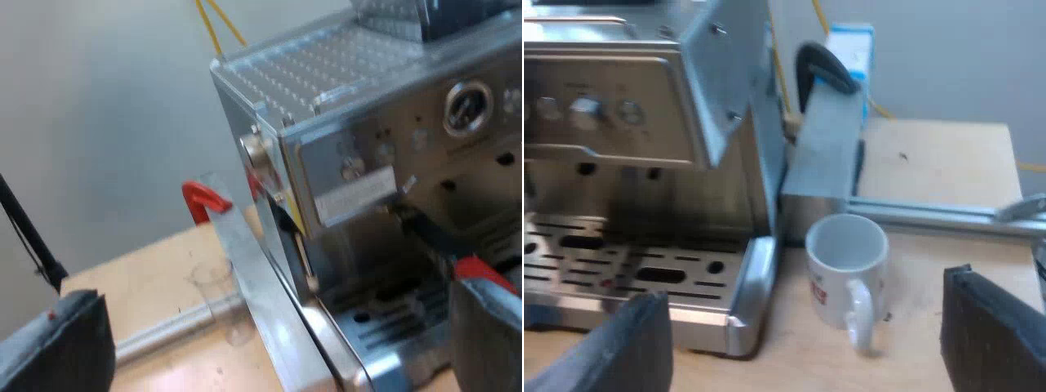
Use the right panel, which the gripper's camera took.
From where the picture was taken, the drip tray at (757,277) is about 525 mm away.
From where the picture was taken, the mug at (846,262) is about 557 mm away.
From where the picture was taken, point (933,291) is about 564 mm away.
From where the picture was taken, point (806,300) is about 564 mm away.
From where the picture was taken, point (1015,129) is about 1292 mm away.
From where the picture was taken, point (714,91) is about 378 mm away.
